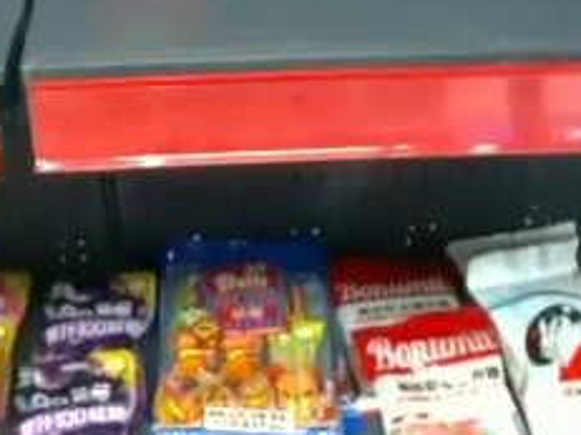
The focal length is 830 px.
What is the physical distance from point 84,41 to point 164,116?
5.3 centimetres

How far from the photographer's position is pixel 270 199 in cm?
79.1

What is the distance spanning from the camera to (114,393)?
2.210ft

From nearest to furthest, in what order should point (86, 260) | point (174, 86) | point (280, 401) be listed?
point (174, 86) → point (280, 401) → point (86, 260)

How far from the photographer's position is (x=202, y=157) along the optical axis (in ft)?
1.205

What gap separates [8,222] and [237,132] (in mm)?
478

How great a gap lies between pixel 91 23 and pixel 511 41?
0.631ft

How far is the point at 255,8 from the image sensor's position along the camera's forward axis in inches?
15.72

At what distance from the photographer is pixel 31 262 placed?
804 mm

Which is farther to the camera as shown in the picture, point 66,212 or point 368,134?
point 66,212

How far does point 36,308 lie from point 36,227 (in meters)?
0.081

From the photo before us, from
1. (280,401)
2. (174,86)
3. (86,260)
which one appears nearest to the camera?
(174,86)

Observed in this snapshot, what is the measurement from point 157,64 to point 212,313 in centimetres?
40.0

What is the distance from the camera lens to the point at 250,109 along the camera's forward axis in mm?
363

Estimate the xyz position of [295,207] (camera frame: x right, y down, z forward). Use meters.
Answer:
(0.002, -0.008, 0.802)

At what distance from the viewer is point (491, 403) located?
0.681 metres

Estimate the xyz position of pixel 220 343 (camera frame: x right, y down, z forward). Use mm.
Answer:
(-63, 110, 700)

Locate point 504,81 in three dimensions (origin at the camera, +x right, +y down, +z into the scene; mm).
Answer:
(92, -59, 374)

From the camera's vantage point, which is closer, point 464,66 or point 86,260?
point 464,66

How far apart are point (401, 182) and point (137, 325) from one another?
0.286 m

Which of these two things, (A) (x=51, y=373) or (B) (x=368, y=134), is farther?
(A) (x=51, y=373)

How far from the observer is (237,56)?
0.361 meters

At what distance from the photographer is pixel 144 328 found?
72.5 cm
